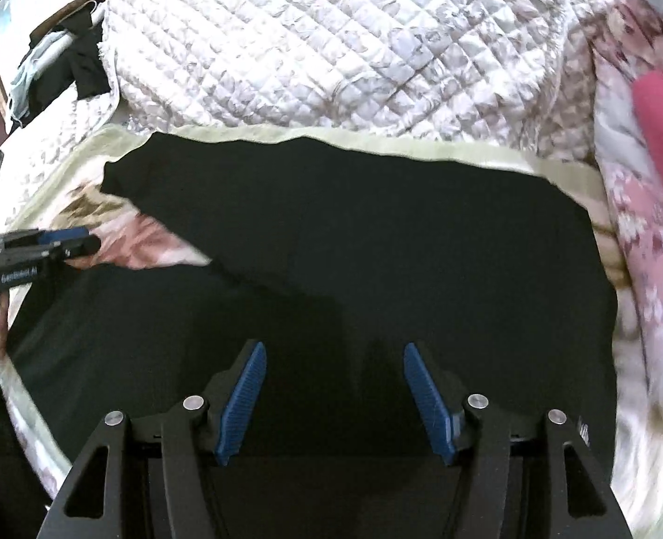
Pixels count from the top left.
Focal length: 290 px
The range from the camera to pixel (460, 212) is 21.8 cm.
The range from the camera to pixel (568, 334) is 14.3 cm.
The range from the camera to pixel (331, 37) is 29.0 cm.
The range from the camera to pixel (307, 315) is 18.8 cm.
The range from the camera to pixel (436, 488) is 11.3 cm.
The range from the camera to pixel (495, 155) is 28.0 cm.
